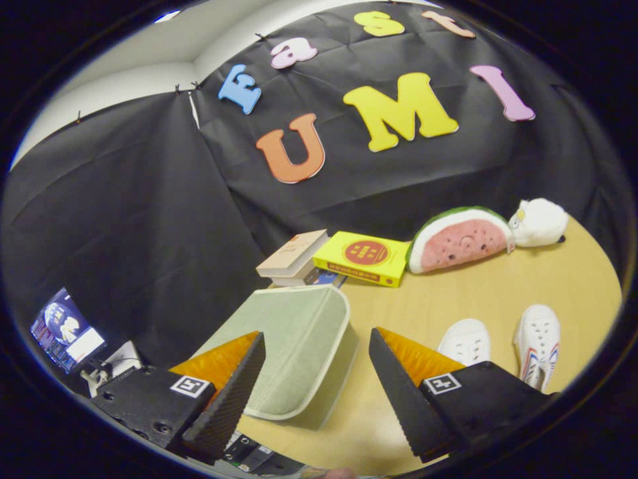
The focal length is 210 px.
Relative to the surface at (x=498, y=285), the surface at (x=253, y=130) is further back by 57.9 centimeters.
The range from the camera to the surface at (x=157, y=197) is 80.7 centimeters.
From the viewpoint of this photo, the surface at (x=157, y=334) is 70.3 centimeters away.
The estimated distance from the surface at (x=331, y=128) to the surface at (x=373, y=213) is 43.3 centimeters.
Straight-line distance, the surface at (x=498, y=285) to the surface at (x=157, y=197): 132.1 centimeters.
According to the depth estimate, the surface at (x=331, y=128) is 74.9 centimeters from the camera.
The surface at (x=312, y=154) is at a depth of 83.4 centimeters.
